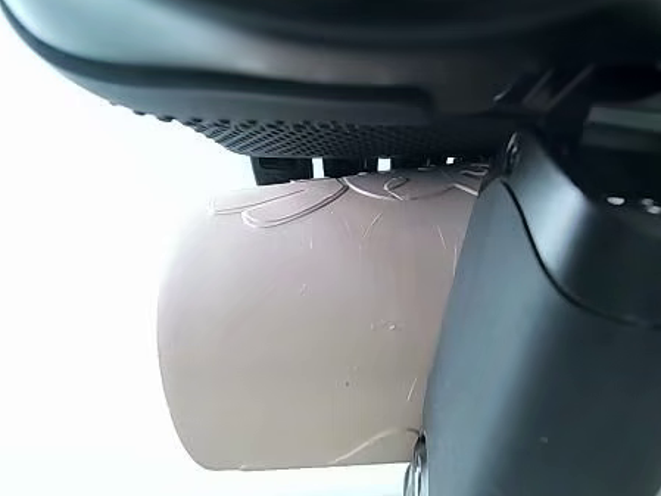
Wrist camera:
farther object (the spot at [535, 300] | the spot at [255, 356]) - The spot at [255, 356]
distance between the spot at [331, 343] and the spot at [589, 174] - 2 inches
depth of the spot at [223, 64] - 2 inches
